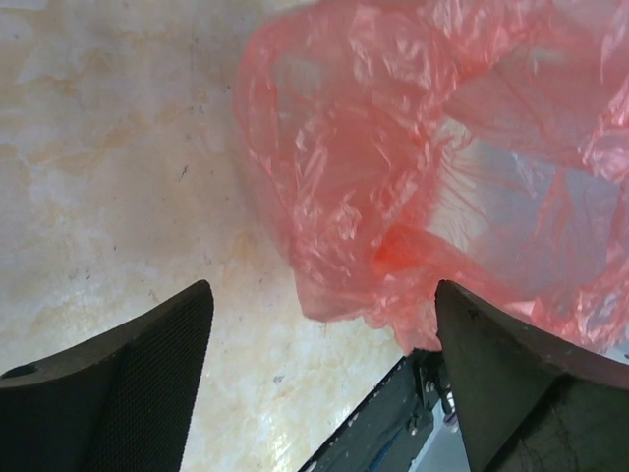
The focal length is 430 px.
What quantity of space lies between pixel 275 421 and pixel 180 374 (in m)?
0.21

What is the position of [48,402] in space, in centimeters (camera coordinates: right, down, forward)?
(-3.7, 2.3, 6.0)

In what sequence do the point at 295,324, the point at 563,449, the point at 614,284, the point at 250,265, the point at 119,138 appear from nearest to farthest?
the point at 563,449 < the point at 614,284 < the point at 119,138 < the point at 250,265 < the point at 295,324

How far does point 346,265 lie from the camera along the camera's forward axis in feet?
0.66

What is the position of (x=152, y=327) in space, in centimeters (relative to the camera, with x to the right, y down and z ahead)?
(-3.7, 2.1, 9.9)

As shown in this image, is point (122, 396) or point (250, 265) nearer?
point (122, 396)

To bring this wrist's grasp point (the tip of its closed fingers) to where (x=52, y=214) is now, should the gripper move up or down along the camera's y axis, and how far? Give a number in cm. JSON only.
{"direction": "up", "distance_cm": 2.8}

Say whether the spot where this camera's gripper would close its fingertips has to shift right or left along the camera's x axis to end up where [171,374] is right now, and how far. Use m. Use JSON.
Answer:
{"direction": "left", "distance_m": 0.039}

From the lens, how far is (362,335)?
39.0 cm

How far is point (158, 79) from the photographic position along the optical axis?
226 millimetres

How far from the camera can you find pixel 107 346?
0.09 meters

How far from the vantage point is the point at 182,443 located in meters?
0.11

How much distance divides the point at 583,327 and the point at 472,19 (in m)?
0.15

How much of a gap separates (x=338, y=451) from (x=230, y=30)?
13.05 inches

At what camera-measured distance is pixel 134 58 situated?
21.5 cm

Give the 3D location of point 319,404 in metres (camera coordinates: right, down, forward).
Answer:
(0.004, 0.134, 0.338)

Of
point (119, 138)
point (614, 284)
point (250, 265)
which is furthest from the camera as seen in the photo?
point (250, 265)

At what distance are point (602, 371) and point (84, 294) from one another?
0.20 meters

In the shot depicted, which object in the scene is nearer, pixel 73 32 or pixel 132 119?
pixel 73 32

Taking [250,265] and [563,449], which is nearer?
[563,449]

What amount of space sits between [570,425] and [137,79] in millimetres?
227

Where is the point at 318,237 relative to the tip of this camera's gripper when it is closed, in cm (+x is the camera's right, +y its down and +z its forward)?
(-0.1, -1.9, 5.1)

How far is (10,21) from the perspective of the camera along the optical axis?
0.17 meters

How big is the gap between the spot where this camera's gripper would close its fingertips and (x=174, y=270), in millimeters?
116

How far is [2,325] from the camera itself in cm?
17.0

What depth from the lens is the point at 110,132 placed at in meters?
0.21

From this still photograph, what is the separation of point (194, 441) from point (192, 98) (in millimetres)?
196
